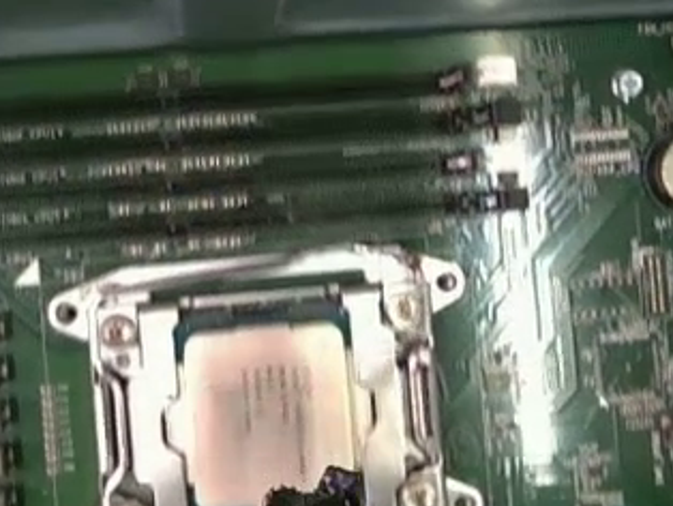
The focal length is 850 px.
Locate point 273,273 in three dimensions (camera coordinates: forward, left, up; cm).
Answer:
(21.2, 1.6, -0.5)

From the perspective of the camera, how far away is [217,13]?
7.33 inches

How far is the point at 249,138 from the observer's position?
212mm

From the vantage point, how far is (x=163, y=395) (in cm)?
20.5

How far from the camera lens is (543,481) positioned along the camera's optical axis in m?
0.227

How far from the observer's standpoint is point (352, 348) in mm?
211

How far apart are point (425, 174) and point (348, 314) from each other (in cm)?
4.0

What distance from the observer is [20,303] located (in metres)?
0.206

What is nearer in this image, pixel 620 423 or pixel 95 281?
pixel 95 281

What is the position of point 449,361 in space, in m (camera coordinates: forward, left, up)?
(0.222, -0.028, -0.027)

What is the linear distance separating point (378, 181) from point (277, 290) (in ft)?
0.123

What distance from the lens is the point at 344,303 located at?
21.2cm

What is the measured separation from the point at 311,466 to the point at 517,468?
0.179 feet

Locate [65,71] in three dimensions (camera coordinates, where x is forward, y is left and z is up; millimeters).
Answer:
(206, 68, 46)

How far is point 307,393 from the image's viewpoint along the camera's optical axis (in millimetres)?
209

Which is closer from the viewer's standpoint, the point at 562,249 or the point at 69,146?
the point at 69,146

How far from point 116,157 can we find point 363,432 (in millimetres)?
91

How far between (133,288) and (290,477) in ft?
0.195

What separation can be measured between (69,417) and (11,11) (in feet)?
0.324

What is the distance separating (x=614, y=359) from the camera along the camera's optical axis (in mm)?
229
